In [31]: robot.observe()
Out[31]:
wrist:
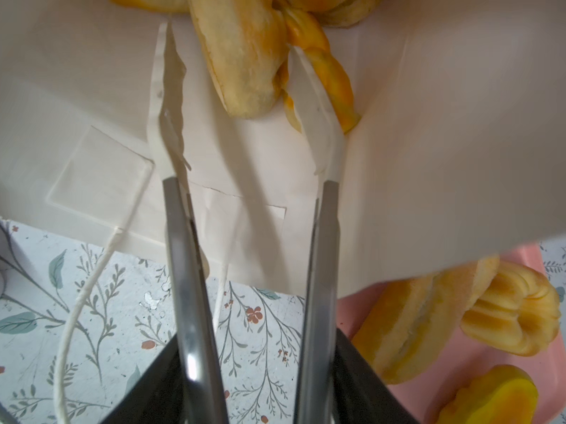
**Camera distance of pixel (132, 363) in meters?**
roughly 0.189 meters

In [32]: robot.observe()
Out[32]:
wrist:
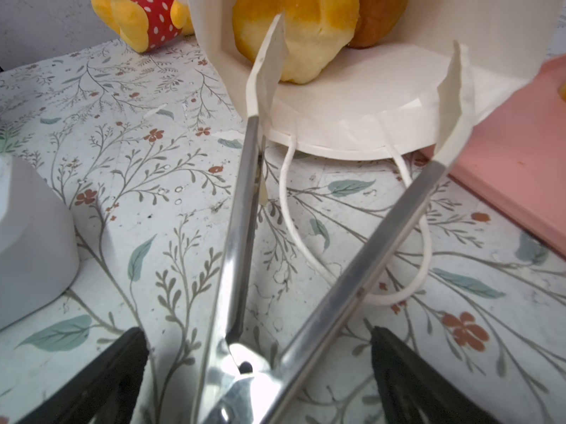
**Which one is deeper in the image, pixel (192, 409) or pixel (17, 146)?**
pixel (17, 146)

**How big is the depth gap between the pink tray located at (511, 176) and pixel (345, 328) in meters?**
roughly 0.052 meters

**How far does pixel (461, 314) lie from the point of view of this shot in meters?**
roughly 0.115 meters

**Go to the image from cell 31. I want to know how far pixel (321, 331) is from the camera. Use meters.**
roughly 0.071 meters

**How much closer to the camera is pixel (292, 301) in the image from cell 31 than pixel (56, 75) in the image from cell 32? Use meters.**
0.078 meters

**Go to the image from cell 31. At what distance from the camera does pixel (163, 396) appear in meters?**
roughly 0.066 meters

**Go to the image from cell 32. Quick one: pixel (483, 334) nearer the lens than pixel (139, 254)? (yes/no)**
yes

